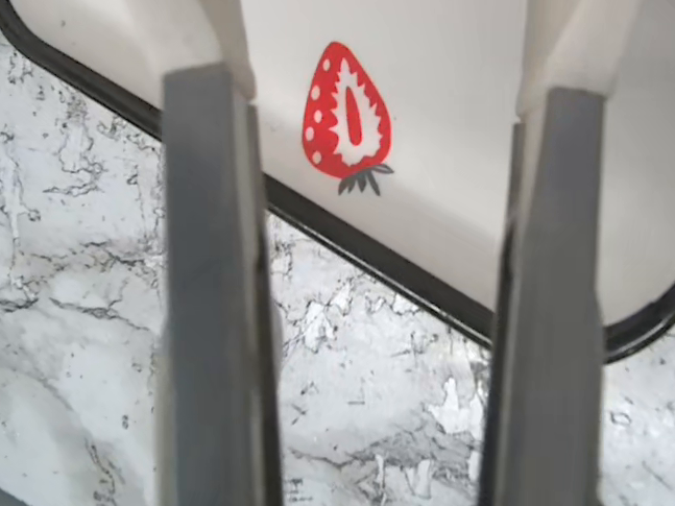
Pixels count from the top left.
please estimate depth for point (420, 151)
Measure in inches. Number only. 8.3
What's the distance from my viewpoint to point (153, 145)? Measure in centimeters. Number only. 25.8
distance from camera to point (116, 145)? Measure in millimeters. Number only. 267
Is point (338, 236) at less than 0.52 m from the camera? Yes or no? yes
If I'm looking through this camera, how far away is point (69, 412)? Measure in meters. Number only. 0.301
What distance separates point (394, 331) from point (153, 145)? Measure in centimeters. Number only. 10.7
